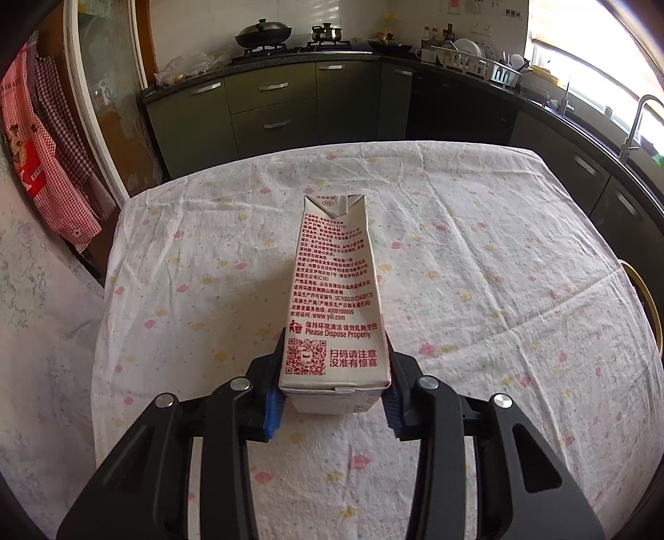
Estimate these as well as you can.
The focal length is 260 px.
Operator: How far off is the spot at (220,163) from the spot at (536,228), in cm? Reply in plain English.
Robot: Best guess: 135.2 centimetres.
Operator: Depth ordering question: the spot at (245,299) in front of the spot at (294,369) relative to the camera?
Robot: Nope.
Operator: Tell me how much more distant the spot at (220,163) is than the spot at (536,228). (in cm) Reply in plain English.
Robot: Around 95.4 centimetres deeper.
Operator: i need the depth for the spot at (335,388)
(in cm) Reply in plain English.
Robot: 7.9 centimetres.
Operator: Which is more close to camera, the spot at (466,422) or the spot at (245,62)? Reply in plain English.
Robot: Should be the spot at (466,422).
